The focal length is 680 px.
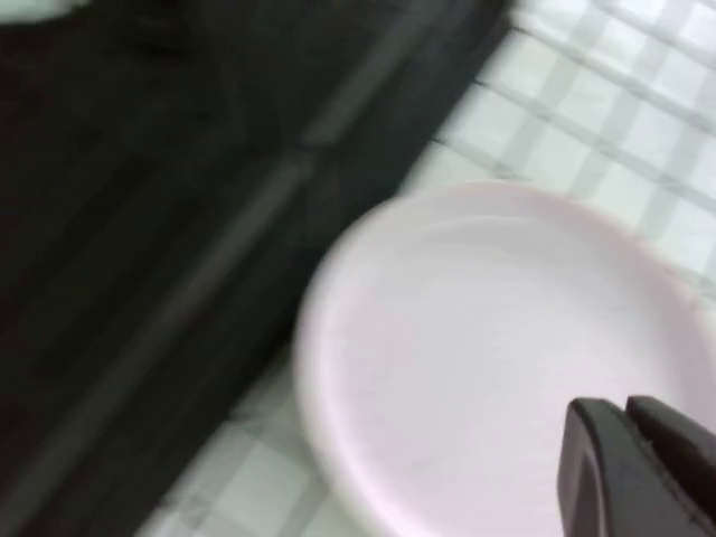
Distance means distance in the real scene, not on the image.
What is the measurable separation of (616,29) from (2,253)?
412 millimetres

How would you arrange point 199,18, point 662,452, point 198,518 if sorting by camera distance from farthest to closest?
point 199,18
point 198,518
point 662,452

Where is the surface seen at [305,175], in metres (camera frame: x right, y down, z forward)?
(-0.031, -0.057, 0.391)

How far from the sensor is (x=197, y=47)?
1.431ft

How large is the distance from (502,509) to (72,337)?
0.230 m

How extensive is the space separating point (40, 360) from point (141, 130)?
0.148 metres

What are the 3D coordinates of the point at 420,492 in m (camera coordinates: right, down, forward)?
(0.027, 0.100, 0.313)

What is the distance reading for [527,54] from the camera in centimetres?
45.4

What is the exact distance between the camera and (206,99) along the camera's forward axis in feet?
1.385

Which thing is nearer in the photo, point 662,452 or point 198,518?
point 662,452

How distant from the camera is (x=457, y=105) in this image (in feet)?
1.413

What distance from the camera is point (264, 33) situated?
0.443 meters

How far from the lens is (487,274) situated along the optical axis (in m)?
0.368

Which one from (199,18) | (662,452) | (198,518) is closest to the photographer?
(662,452)

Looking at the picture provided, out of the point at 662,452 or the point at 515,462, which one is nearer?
the point at 662,452

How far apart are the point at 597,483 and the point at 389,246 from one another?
267 millimetres

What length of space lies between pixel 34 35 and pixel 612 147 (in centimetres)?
36.9

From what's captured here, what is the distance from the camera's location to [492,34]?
45.4 cm

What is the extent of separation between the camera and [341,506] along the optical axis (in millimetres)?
326

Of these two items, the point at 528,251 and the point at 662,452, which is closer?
the point at 662,452

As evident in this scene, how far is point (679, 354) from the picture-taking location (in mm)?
350

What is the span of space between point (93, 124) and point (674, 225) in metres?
0.353

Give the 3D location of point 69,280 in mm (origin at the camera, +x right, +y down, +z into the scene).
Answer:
(-156, 3, 369)
